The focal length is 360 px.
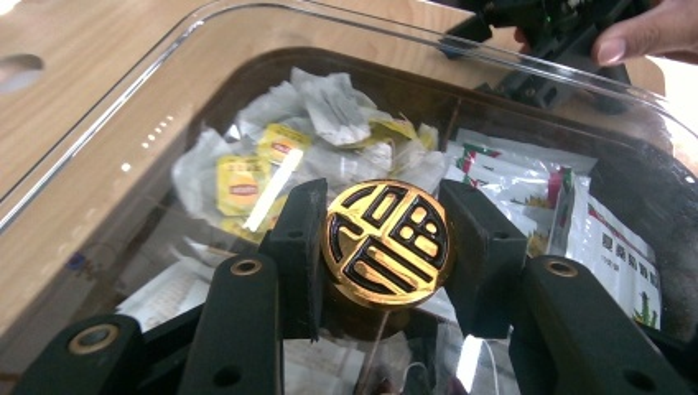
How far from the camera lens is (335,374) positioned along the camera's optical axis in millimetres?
156

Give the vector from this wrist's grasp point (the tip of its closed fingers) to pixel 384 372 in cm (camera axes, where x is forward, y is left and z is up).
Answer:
(3.4, -0.5, -6.5)

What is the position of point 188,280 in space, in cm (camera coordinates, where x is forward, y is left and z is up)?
(18.3, 8.2, -4.2)

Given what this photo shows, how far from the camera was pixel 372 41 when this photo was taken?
32.7 centimetres

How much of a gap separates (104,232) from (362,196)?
0.404ft

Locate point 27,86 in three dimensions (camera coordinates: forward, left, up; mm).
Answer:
(289, 262, 91)

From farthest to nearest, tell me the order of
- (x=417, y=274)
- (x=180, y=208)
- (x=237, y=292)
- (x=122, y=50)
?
(x=122, y=50) → (x=180, y=208) → (x=417, y=274) → (x=237, y=292)

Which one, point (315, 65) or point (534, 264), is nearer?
point (534, 264)

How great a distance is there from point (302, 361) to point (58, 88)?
0.301 metres

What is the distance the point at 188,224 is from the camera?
0.541 feet

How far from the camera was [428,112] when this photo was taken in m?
0.218

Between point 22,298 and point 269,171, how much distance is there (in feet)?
0.512

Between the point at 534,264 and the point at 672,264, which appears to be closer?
the point at 534,264

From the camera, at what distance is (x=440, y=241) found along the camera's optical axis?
93mm

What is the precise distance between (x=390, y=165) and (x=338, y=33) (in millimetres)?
197

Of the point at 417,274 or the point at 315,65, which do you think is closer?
the point at 417,274

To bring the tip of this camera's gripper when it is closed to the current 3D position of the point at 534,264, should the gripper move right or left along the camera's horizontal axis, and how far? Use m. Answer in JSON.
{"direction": "right", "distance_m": 0.027}

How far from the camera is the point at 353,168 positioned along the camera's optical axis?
0.180 m

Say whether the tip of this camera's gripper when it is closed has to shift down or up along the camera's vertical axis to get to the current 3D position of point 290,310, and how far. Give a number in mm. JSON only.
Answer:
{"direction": "down", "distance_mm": 17}

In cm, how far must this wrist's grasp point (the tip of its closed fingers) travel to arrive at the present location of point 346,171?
7.4

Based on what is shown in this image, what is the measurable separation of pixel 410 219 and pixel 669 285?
6.10 inches

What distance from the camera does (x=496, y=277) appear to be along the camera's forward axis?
2.95 inches

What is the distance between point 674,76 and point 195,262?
40.3 centimetres

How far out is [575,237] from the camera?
0.510ft

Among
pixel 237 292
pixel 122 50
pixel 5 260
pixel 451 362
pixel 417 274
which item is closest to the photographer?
pixel 237 292

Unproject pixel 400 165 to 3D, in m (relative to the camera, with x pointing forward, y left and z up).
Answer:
(0.190, -0.027, 0.017)

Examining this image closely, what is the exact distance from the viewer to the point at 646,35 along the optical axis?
19.2 centimetres
